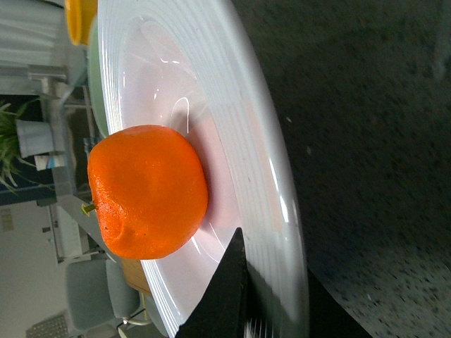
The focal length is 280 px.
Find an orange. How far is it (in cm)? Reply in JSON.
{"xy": [146, 189], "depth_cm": 12.8}
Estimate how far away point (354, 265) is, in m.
0.16
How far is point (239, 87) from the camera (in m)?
0.06
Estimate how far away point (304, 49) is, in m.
0.16
